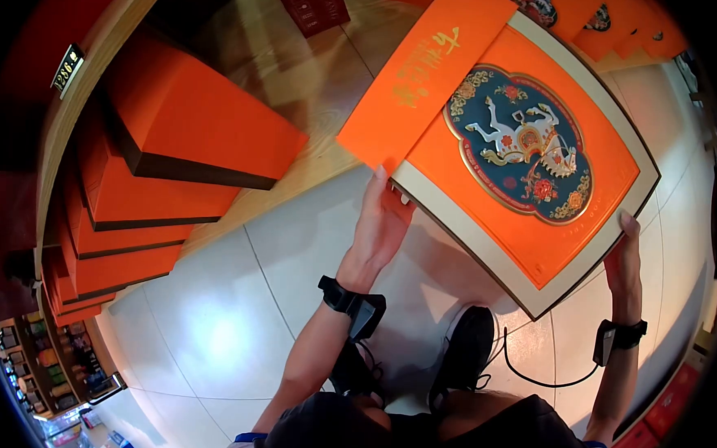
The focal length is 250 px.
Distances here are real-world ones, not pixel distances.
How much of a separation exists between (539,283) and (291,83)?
20.11 inches

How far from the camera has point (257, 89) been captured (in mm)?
421

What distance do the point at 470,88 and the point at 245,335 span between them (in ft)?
2.385

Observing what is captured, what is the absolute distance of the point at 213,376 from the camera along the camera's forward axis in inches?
25.17

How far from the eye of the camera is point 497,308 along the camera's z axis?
1.538ft

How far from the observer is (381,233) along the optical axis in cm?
31.7

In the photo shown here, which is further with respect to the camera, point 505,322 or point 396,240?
point 505,322

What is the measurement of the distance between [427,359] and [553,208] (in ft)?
1.435

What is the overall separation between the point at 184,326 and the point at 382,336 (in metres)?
0.647

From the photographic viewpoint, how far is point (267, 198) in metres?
0.425

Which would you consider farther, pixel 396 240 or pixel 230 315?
pixel 230 315

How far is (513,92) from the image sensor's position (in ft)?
0.638

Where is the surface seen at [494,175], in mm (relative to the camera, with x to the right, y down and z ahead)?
(143, -51, 233)

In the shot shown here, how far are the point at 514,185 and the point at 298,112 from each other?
0.365 metres

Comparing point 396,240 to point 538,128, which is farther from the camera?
point 396,240

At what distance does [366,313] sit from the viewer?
308mm

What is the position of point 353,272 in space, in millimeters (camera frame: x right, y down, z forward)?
(-6, 66, 332)

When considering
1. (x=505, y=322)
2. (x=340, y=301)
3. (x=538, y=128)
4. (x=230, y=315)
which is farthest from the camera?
(x=230, y=315)

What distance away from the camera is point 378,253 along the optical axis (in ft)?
1.089

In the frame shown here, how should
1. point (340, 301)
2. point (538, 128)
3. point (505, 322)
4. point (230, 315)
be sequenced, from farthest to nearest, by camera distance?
1. point (230, 315)
2. point (505, 322)
3. point (340, 301)
4. point (538, 128)

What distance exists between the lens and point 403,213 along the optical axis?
0.358 m

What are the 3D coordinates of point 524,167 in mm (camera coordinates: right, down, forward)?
(175, -59, 217)

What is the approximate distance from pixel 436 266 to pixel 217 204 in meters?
0.442
